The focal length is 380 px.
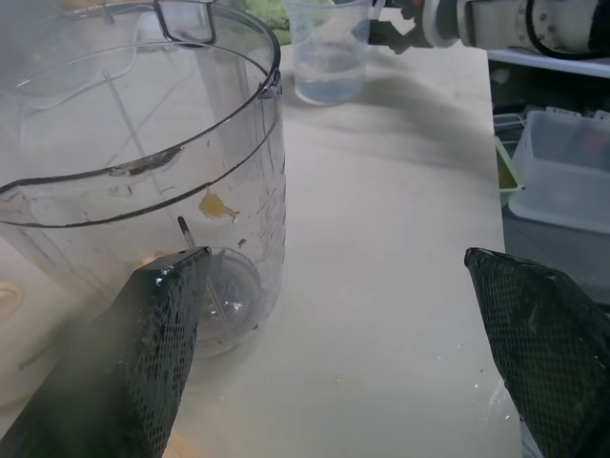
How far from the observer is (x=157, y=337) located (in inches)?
2.53

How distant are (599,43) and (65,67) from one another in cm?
36.6

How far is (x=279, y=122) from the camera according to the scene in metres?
0.141

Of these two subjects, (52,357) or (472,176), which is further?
(472,176)

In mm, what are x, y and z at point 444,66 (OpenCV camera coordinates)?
(189, -214, 491)

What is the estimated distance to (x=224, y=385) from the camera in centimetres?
24.0

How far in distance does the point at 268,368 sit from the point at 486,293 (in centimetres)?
18.7

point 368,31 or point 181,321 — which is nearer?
point 181,321

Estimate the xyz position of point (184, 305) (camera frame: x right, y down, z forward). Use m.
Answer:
(-0.025, 0.016, 0.078)

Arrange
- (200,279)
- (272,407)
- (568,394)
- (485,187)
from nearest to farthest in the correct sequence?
(568,394)
(200,279)
(272,407)
(485,187)

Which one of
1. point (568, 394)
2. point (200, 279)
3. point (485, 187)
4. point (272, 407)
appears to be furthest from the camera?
point (485, 187)

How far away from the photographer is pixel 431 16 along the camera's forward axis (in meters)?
0.376

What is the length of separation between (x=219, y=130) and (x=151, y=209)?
3.2 centimetres

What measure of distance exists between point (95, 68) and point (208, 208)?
4.65 inches

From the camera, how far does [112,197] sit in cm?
10.5

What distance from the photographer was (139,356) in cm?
5.8

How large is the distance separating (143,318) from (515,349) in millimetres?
72

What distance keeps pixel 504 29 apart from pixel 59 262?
0.391m

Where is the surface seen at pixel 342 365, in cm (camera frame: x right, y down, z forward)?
(2.7, 9.0, 24.3)

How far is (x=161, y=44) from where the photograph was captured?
190mm

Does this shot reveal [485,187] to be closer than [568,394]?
No

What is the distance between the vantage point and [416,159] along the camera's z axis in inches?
14.59

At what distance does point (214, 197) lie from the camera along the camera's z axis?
0.425 feet
